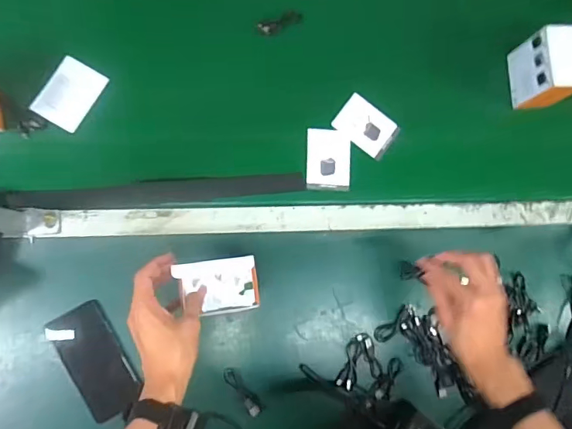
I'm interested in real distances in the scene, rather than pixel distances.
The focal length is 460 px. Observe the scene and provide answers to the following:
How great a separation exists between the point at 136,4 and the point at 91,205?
362mm

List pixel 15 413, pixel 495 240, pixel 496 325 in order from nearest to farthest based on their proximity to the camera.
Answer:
pixel 496 325 < pixel 15 413 < pixel 495 240

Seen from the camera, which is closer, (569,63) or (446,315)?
(446,315)

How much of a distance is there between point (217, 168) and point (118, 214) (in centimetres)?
16.8

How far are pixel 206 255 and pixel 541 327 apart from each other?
1.852ft

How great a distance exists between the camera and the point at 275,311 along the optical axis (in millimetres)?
716

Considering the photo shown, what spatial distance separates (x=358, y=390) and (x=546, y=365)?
0.32 metres

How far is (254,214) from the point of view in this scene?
728 mm

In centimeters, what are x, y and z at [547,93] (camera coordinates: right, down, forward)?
(42.2, -19.6, 71.6)

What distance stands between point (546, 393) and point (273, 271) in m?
0.48

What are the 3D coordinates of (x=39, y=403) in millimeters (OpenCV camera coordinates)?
(-343, 264, 679)

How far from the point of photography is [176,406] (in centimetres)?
50.0

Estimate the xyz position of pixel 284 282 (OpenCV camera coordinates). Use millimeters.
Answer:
(-2, 105, 723)

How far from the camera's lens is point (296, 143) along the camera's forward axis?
765 millimetres

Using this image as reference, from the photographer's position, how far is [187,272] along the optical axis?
0.60 m

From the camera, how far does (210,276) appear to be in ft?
2.01

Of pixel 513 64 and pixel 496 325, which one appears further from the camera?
pixel 513 64

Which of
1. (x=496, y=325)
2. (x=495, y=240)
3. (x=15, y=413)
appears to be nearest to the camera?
(x=496, y=325)

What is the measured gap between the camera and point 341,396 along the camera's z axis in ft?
2.31

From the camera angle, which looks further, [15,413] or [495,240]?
[495,240]

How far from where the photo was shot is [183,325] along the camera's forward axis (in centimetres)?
54.5

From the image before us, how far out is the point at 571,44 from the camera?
27.09 inches

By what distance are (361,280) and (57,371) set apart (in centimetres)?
45.9
